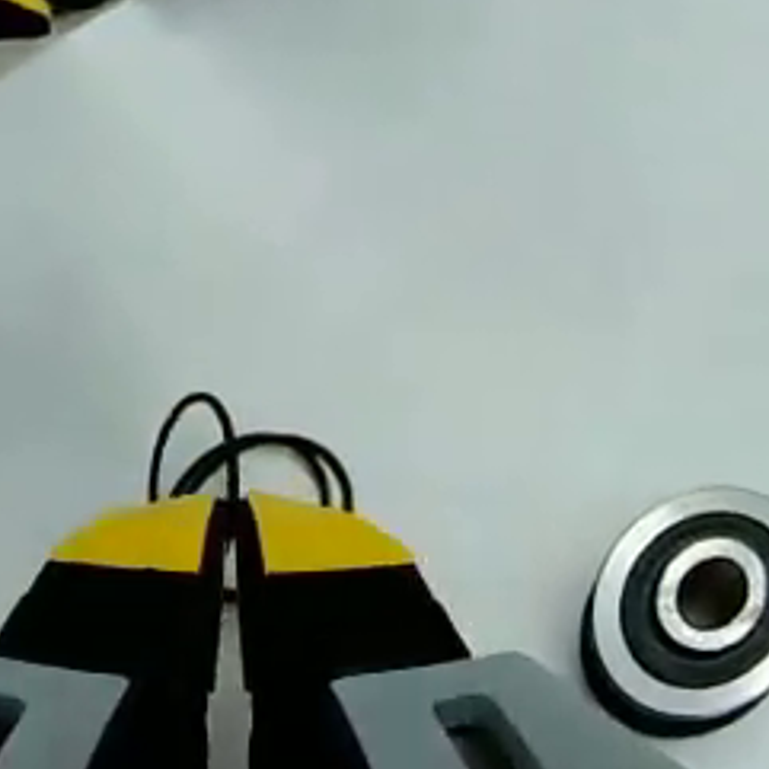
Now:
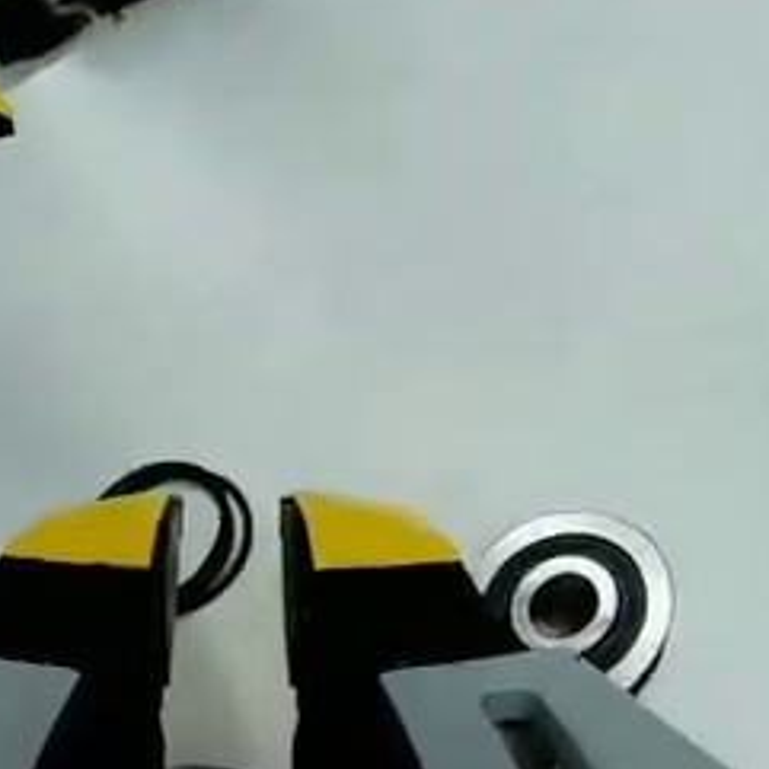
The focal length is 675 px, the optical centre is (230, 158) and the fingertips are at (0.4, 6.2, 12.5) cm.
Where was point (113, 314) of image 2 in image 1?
[178, 262]
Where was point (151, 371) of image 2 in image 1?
[214, 321]
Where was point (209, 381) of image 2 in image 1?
[271, 332]
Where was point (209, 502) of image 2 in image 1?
[297, 469]
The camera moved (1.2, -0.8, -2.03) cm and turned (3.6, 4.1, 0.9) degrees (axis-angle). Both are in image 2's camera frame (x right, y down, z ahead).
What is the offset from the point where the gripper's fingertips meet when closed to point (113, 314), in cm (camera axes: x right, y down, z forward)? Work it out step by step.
Same point in image 1: (178, 262)
Lens distortion: too large to triangulate
Estimated depth ≈ 24.6 cm
Right of the camera ≈ -4.4 cm
Down from the camera ≈ 5.8 cm
From the fingertips = (right, down, depth) − fingertips = (-4.4, 5.8, 24.6) − (0.4, 6.2, 12.5) = (-4.8, -0.4, 12.1) cm
Between the fingers? no
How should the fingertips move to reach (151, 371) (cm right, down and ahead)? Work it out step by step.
Same point in image 1: (214, 321)
Lens distortion: too large to triangulate
Estimated depth ≈ 21.2 cm
Right of the camera ≈ -2.6 cm
Down from the camera ≈ 7.0 cm
From the fingertips = (right, down, depth) − fingertips = (-2.6, 7.0, 21.2) − (0.4, 6.2, 12.5) = (-3.0, 0.8, 8.7) cm
Between the fingers? no
